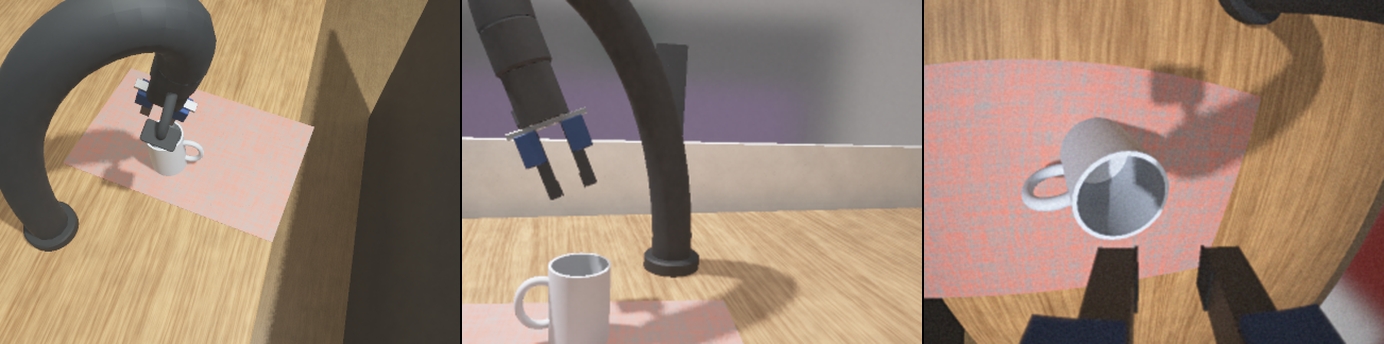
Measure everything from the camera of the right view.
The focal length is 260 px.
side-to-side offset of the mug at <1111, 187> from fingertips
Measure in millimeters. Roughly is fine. Around 42 mm to the left.
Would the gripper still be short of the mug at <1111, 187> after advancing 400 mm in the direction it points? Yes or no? No
